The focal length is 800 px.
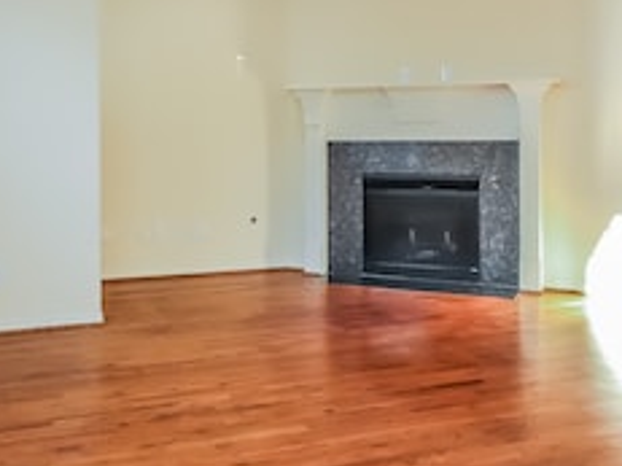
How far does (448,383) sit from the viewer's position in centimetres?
384

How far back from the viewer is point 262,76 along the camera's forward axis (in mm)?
6453

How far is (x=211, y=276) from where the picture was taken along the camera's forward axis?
20.9ft

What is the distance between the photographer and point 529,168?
19.5 feet

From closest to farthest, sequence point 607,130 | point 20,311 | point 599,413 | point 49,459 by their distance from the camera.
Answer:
point 49,459
point 599,413
point 20,311
point 607,130

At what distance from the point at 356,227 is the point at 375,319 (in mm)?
1360

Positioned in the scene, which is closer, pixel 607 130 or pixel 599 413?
pixel 599 413

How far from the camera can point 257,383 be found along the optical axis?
379 centimetres

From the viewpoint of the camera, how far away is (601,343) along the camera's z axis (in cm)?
461

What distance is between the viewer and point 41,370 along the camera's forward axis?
3.89m

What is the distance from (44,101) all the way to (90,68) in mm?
325

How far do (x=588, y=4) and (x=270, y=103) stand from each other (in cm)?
246

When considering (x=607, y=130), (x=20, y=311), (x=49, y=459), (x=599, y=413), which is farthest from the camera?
(x=607, y=130)

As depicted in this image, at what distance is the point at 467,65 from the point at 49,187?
320cm

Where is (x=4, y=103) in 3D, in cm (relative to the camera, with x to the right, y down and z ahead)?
(-176, -74, 439)

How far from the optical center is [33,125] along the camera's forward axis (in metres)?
4.47

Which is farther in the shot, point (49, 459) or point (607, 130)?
point (607, 130)

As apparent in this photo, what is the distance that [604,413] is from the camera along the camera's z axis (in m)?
3.49

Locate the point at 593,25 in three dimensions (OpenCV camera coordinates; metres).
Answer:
(1.92, -1.45, 5.63)

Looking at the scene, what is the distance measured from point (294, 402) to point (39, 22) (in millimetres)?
2588

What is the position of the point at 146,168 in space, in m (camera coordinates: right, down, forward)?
(-1.30, -0.51, 6.14)

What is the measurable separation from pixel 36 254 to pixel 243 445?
7.03 ft

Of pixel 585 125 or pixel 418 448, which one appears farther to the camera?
pixel 585 125
